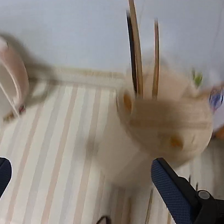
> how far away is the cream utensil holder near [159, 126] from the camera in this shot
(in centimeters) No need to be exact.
19 cm
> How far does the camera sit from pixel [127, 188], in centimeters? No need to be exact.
33 cm
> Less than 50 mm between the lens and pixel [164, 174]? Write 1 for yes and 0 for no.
0
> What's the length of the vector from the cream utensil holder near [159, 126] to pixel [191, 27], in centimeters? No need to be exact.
25 cm
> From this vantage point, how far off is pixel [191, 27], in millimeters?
300 mm
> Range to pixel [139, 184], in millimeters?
297 mm
